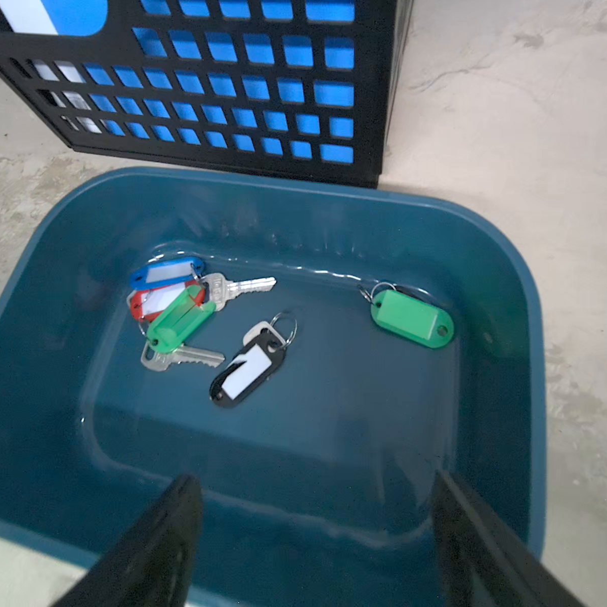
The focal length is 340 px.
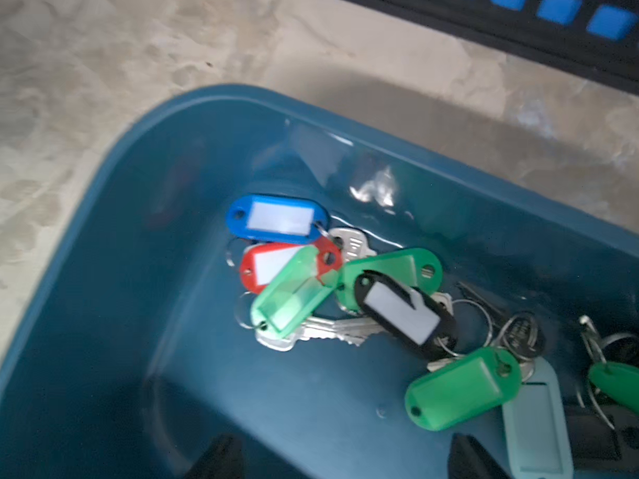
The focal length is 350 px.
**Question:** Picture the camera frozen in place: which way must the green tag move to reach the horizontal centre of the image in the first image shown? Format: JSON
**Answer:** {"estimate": "left"}

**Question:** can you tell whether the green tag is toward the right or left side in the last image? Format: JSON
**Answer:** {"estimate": "right"}

